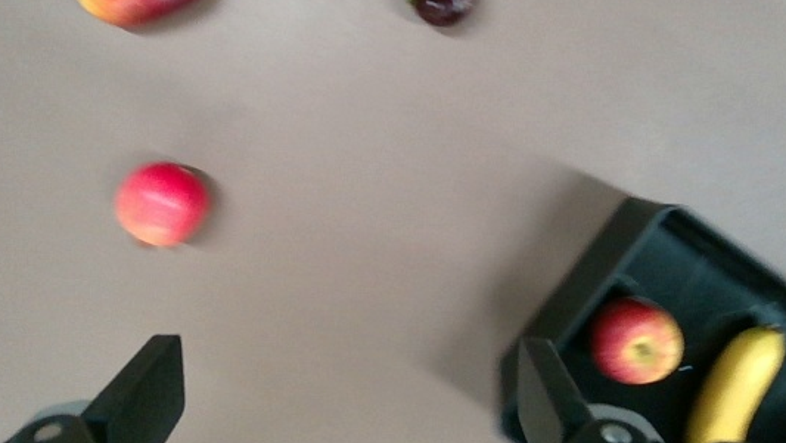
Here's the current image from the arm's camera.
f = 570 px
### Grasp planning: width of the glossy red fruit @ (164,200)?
7.9 cm.

